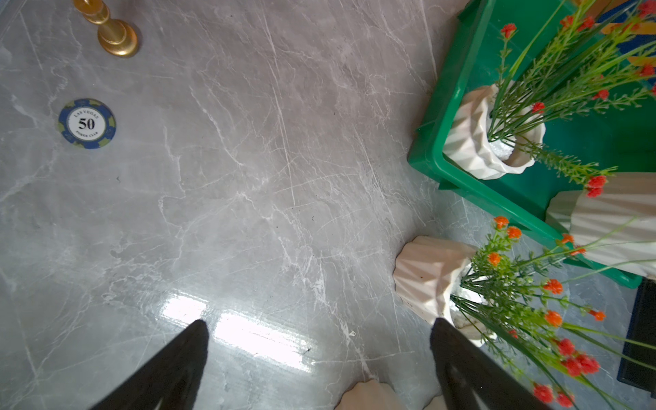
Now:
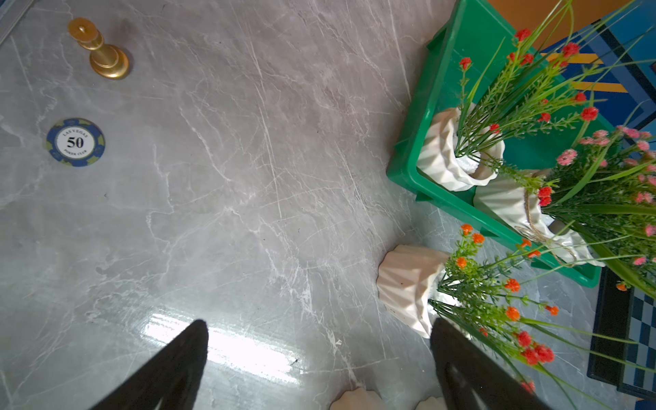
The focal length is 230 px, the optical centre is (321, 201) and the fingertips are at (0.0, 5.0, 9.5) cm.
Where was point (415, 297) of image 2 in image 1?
[436, 292]
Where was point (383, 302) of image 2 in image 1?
[400, 295]
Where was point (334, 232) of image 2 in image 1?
[349, 221]
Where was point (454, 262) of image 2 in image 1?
[483, 257]
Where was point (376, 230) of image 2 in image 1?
[394, 219]
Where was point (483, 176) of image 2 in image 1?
[518, 163]
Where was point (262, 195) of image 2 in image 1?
[275, 181]
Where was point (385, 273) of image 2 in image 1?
[403, 266]
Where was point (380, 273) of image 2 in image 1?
[397, 265]
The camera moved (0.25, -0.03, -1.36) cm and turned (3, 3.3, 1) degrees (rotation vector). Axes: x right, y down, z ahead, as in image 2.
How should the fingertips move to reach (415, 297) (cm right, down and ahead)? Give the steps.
Match in image 1: (436, 292)
Lens distortion: small
Without the rotation = (436, 292) rotated by (-3, -3.3, -1) degrees = (424, 302)
Shift in x = 424 - 415 = 9 px, too small to triangulate
Estimated depth ≈ 23.3 cm
Right of the camera ≈ 9.6 cm
Down from the camera ≈ 9.1 cm
From the fingertips = (right, down, depth) - fingertips = (9.6, 9.1, 23.3) - (0.0, 5.0, 9.5) = (9.6, 4.1, 13.8) cm
If I closed now, would that point be between the fingertips? no
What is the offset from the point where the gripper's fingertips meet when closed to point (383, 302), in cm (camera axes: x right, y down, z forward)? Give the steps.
Match in image 1: (400, 295)
Lens distortion: small
Without the rotation = (400, 295) rotated by (-3, -3.3, -1) degrees = (389, 306)
Shift in x = 389 - 383 = 6 px, too small to triangulate
Estimated depth ≈ 28.6 cm
Right of the camera ≈ 7.7 cm
Down from the camera ≈ 11.7 cm
From the fingertips = (right, down, depth) - fingertips = (7.7, 11.7, 28.6) - (0.0, 5.0, 9.5) = (7.7, 6.7, 19.1) cm
If I closed now, would that point be between the fingertips? no
